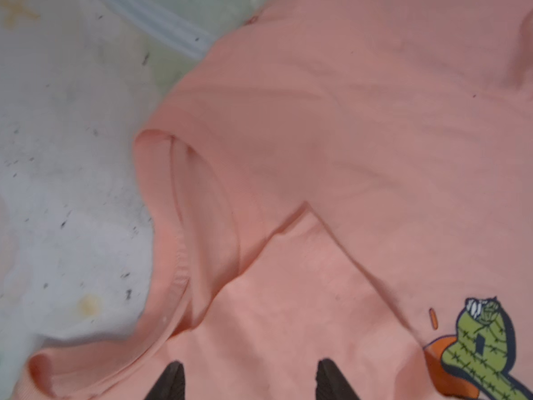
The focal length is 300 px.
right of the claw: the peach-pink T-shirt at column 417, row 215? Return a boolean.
True
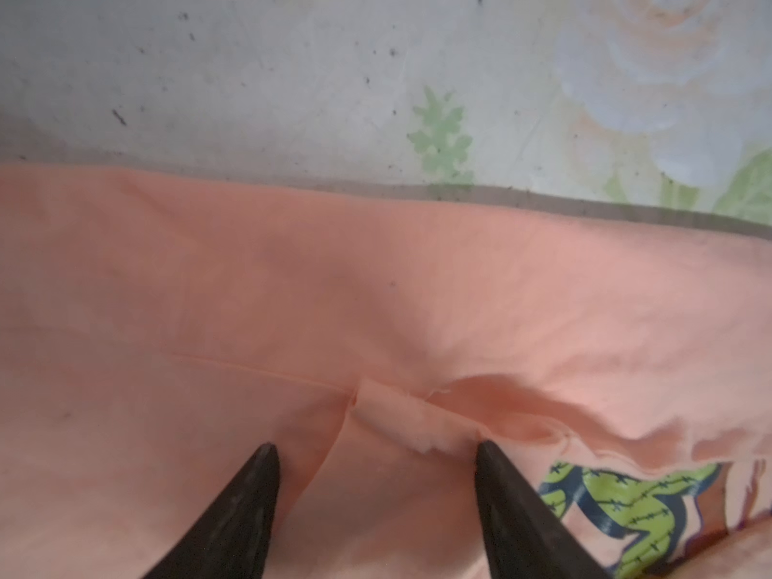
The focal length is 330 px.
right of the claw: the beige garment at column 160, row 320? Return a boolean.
False
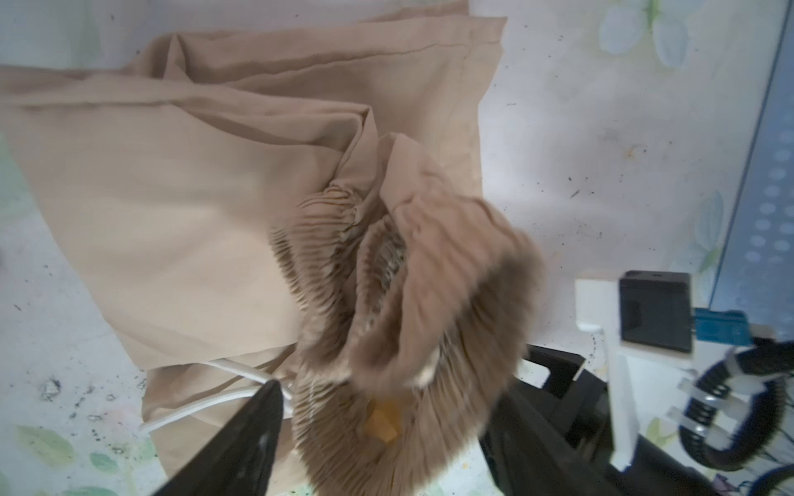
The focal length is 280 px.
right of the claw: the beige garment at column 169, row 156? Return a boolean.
False
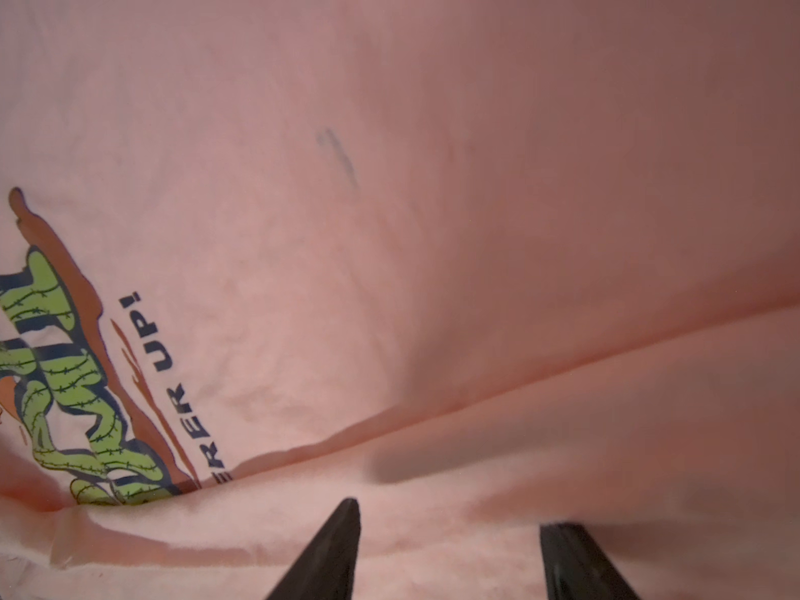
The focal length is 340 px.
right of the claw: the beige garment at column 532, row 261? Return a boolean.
True
